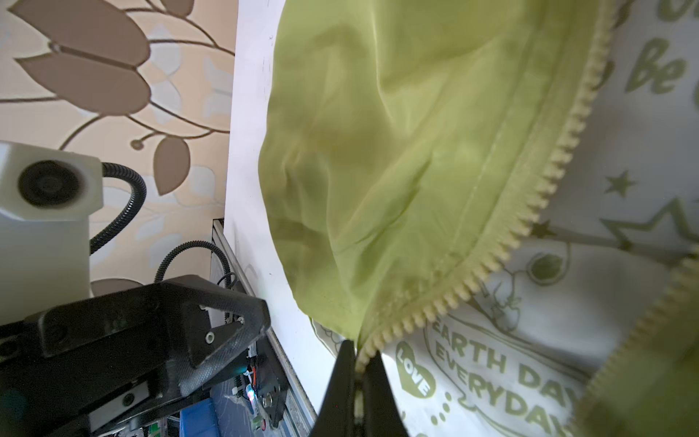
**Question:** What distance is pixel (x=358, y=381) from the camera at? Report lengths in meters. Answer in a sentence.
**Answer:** In camera coordinates, pixel (x=358, y=381) has a depth of 0.072 m.

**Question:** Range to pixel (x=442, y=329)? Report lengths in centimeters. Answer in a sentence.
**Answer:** The estimated depth of pixel (x=442, y=329) from the camera is 12.7 cm.

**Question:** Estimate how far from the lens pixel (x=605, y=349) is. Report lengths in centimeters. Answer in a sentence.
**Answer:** Relative to the camera, pixel (x=605, y=349) sits at a depth of 8.3 cm.

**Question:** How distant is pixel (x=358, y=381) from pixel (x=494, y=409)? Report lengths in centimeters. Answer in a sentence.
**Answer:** As the crow flies, pixel (x=494, y=409) to pixel (x=358, y=381) is 8.0 cm.

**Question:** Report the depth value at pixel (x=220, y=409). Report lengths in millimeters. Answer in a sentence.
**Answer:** The camera is separated from pixel (x=220, y=409) by 522 mm.

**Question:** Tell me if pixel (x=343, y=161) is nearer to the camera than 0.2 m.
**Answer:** yes

